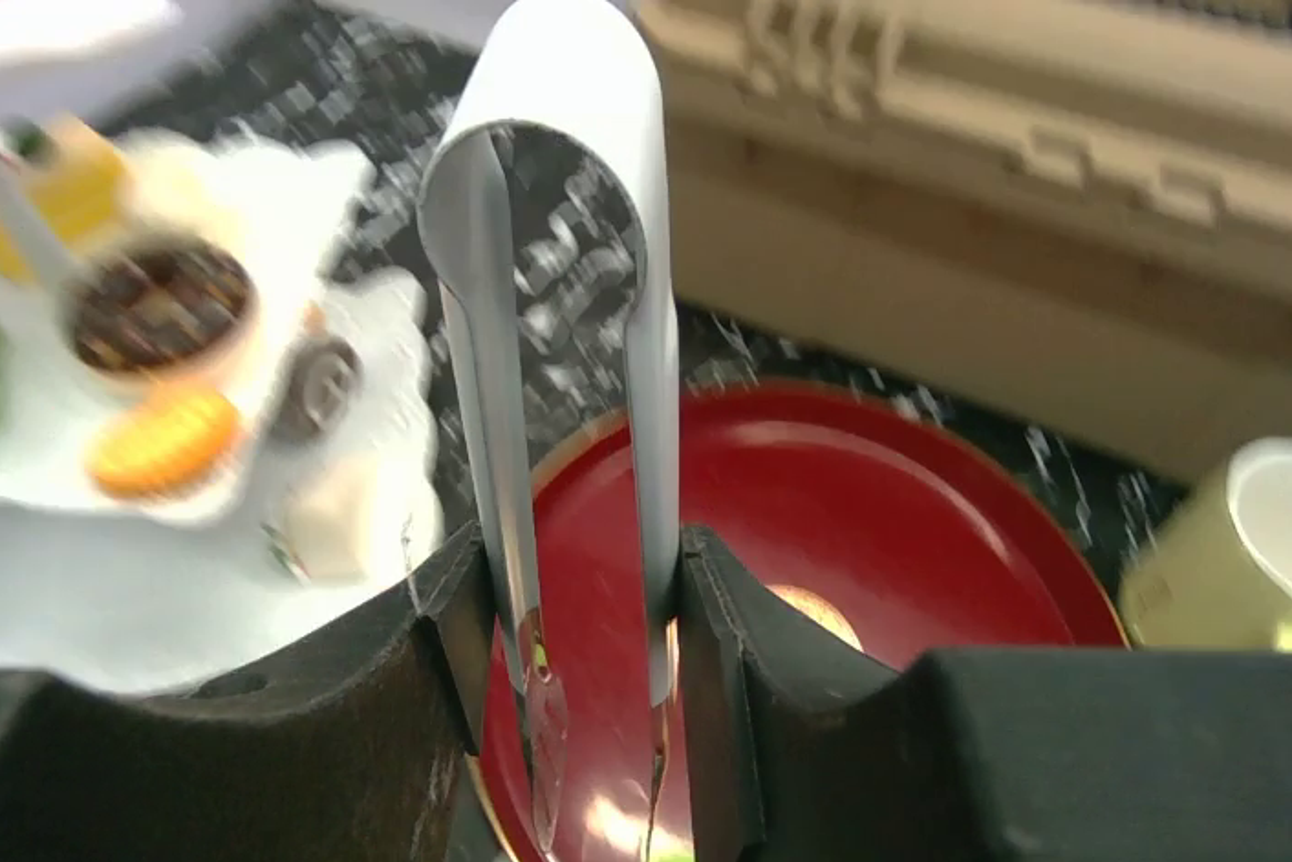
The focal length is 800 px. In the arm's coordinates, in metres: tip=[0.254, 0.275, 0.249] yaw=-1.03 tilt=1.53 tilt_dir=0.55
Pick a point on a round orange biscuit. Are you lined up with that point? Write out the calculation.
Round orange biscuit: at (160, 449)
Going straight down, the gripper lands at: (585, 541)
Gap right in the image ≈ -0.148 m
Gap up in the image ≈ 0.084 m
Image right, in the arm's axes = (cos(yaw), sin(yaw)) = (cos(-1.03), sin(-1.03)) = (0.515, -0.857)
Image up, in the arm's axes = (-sin(yaw), cos(yaw)) = (0.857, 0.515)
Move = gap right * image right + gap up * image up = -0.148 * (0.515, -0.857) + 0.084 * (0.857, 0.515) = (-0.004, 0.170) m
Goal = tip + move = (0.254, 0.275) + (-0.004, 0.170) = (0.250, 0.445) m
Distance to move = sqrt((-0.004)^2 + 0.170^2) = 0.170 m
Lined up (within 0.02 m)? 0.170 >= 0.02, so no
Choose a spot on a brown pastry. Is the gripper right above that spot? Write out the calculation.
Brown pastry: at (165, 301)
Going straight down, the gripper lands at: (585, 541)
Gap right in the image ≈ -0.159 m
Gap up in the image ≈ 0.141 m
Image right, in the arm's axes = (cos(yaw), sin(yaw)) = (cos(-1.03), sin(-1.03)) = (0.515, -0.857)
Image up, in the arm's axes = (-sin(yaw), cos(yaw)) = (0.857, 0.515)
Move = gap right * image right + gap up * image up = -0.159 * (0.515, -0.857) + 0.141 * (0.857, 0.515) = (0.039, 0.209) m
Goal = tip + move = (0.254, 0.275) + (0.039, 0.209) = (0.293, 0.484) m
Distance to move = sqrt(0.039^2 + 0.209^2) = 0.213 m
Lined up (within 0.02 m)? 0.213 >= 0.02, so no
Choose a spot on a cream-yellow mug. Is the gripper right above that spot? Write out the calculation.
Cream-yellow mug: at (1269, 568)
Going straight down, the gripper lands at: (585, 541)
Gap right in the image ≈ 0.241 m
Gap up in the image ≈ 0.060 m, ignoring height (the point only appears below the landing spot because of the viewpoint)
Image right, in the arm's axes = (cos(yaw), sin(yaw)) = (cos(-1.03), sin(-1.03)) = (0.515, -0.857)
Image up, in the arm's axes = (-sin(yaw), cos(yaw)) = (0.857, 0.515)
Move = gap right * image right + gap up * image up = 0.241 * (0.515, -0.857) + 0.060 * (0.857, 0.515) = (0.176, -0.176) m
Goal = tip + move = (0.254, 0.275) + (0.176, -0.176) = (0.430, 0.099) m
Distance to move = sqrt(0.176^2 + (-0.176)^2) = 0.249 m
Lined up (within 0.02 m)? 0.249 >= 0.02, so no
